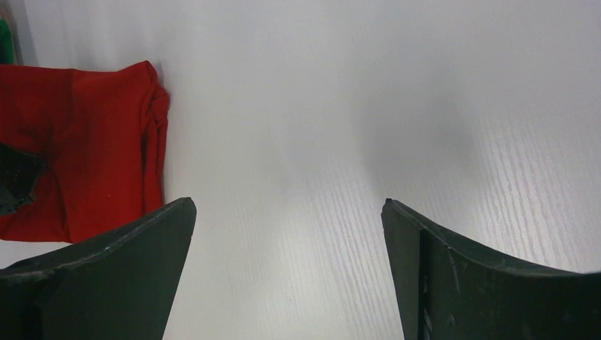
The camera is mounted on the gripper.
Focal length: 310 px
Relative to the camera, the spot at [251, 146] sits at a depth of 295 mm.
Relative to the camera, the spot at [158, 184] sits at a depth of 343 mm.
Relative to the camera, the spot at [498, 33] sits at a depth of 204 mm.
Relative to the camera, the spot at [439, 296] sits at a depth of 86 mm.
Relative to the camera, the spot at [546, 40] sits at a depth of 193 mm.
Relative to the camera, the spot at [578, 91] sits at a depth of 187 mm.
